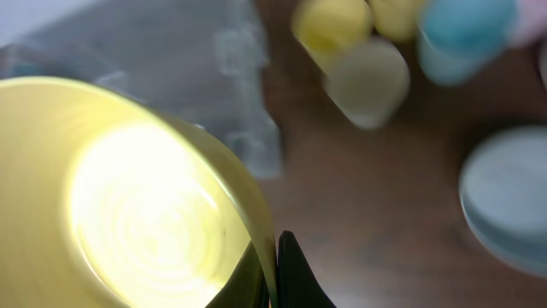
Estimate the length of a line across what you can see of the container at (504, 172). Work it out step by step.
Physical size ≈ 13.1 cm
Opposite edges: (502, 132), (502, 260)
Size in pixels = 260 - 132 = 128 px
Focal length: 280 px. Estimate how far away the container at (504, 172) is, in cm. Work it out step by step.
Depth = focal length · physical size / size in pixels = 280 · 13.1 / 128 = 28.7 cm
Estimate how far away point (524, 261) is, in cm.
25.7
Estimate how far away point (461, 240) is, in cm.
28.7
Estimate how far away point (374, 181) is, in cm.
32.8
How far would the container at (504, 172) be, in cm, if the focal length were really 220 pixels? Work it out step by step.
Depth = focal length · physical size / size in pixels = 220 · 13.1 / 128 = 22.5 cm
